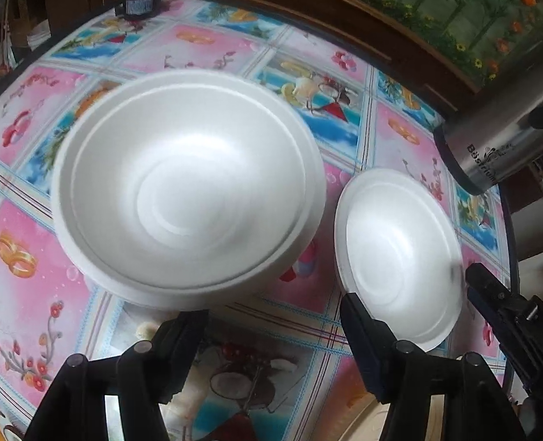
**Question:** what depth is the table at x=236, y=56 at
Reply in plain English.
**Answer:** Measured from the camera, the table at x=236, y=56 is 24.4 centimeters away.

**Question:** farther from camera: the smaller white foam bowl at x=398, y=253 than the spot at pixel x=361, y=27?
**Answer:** No.

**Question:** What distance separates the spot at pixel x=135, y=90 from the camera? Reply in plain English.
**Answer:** The range from the camera to the spot at pixel x=135, y=90 is 12.9 centimeters.

